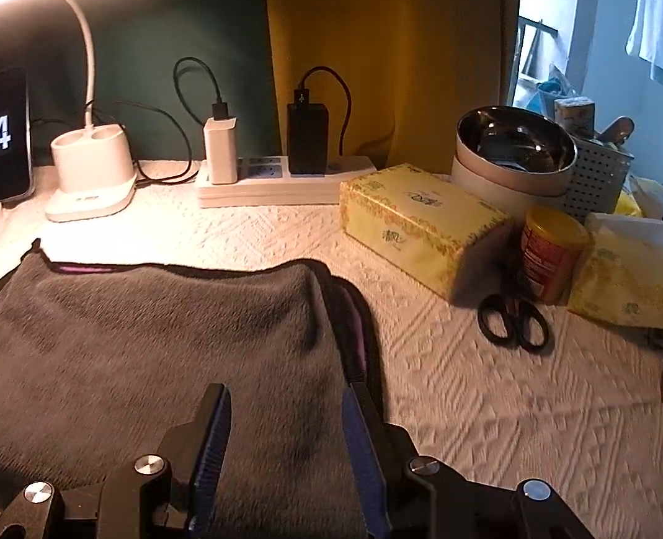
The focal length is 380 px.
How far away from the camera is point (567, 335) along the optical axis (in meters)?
0.256

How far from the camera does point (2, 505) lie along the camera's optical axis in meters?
0.114

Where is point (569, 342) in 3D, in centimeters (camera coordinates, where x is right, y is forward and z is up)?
(18.7, 25.1, -5.2)

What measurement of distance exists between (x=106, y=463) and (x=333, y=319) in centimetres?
15.3

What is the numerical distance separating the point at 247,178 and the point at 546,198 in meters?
0.280

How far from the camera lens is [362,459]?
88 mm

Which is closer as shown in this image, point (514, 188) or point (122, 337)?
point (122, 337)

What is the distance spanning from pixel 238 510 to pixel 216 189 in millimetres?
294

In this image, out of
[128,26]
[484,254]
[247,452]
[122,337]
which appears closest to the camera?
[247,452]

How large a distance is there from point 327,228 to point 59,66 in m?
0.387

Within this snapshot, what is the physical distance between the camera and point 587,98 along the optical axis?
31.2cm

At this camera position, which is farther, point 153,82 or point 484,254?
point 153,82

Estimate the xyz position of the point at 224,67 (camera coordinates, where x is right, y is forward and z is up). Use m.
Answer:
(-0.108, 0.356, 0.218)

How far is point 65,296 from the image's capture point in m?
0.228

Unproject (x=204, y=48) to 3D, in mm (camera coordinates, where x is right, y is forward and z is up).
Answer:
(-125, 338, 236)

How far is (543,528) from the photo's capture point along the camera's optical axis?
54 mm

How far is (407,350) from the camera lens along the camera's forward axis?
238mm

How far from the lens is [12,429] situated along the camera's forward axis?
0.136m

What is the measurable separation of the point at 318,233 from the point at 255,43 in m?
0.220

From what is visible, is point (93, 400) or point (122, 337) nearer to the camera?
point (93, 400)

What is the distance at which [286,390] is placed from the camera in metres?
0.191

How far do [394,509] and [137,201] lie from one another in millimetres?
389

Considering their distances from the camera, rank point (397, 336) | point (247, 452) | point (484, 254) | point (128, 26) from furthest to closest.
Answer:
point (128, 26)
point (484, 254)
point (397, 336)
point (247, 452)
